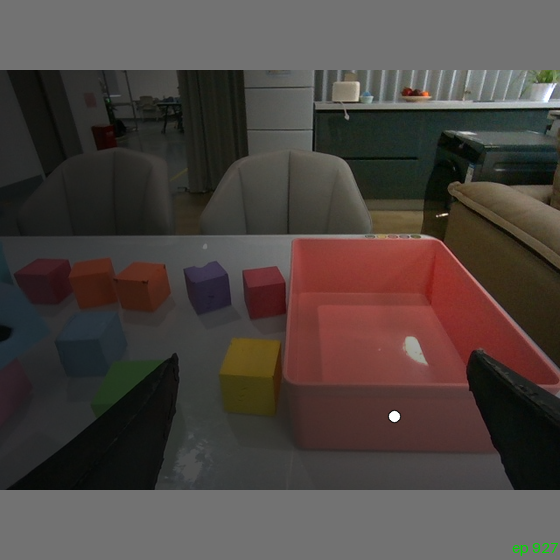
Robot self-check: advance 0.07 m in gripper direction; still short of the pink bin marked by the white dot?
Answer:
yes
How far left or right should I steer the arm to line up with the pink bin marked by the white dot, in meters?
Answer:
0.098 to the right
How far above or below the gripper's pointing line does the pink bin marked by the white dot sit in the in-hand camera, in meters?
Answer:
0.200 down
